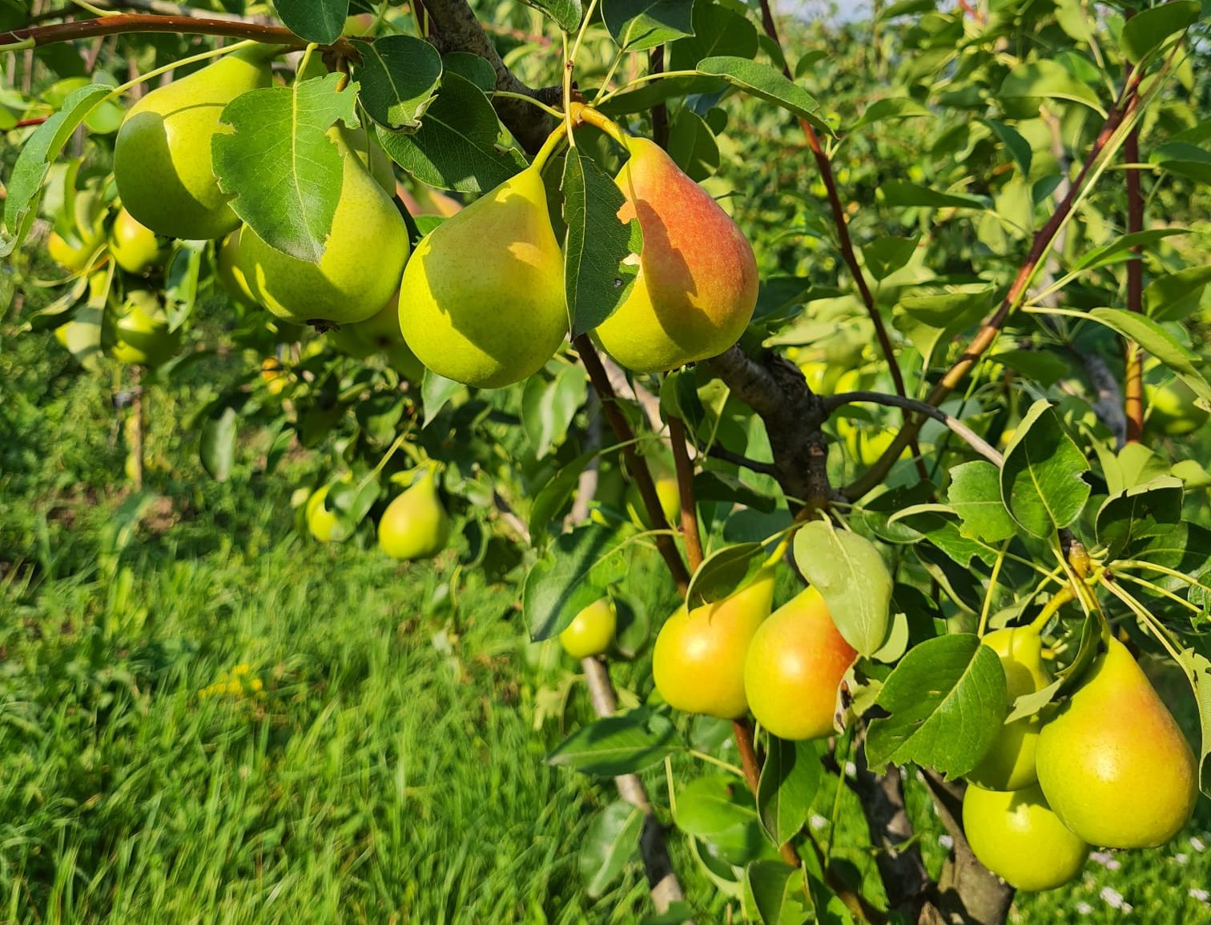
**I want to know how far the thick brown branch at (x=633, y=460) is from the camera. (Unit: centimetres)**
67.8 centimetres

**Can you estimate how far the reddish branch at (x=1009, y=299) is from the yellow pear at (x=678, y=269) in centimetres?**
31.4 centimetres

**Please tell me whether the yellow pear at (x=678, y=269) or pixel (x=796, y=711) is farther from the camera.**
Pixel (x=796, y=711)

